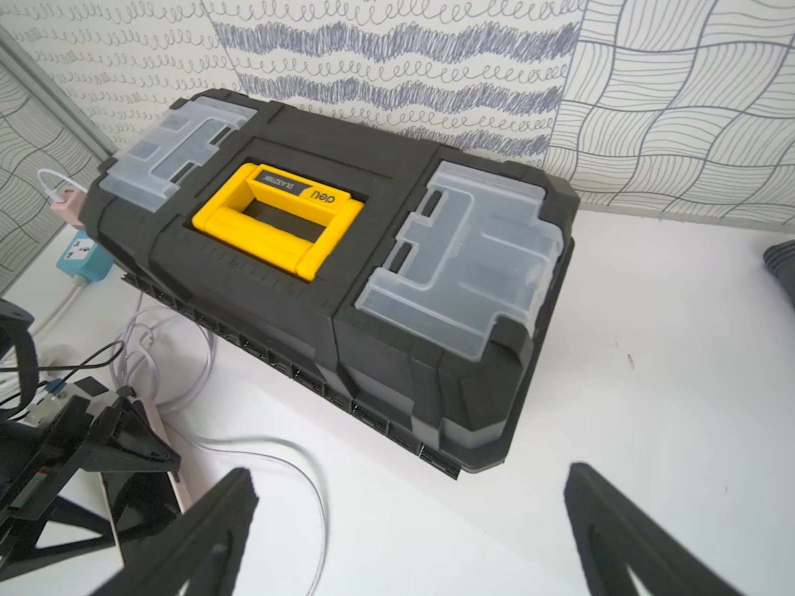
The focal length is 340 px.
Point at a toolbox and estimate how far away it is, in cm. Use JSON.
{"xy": [369, 253], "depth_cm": 22.4}
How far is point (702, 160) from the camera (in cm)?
38.6
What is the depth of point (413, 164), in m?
0.26
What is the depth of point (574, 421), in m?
0.34
